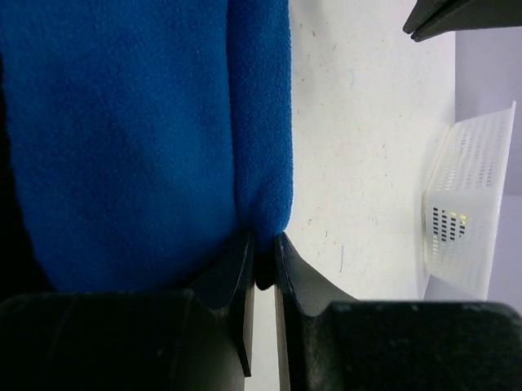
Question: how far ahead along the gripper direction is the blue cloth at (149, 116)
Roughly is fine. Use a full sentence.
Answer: The forward distance from the fingertips along the gripper's pointing direction to the blue cloth at (149, 116) is 1 centimeter.

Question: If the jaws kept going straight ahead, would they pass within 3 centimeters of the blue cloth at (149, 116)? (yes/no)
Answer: No.

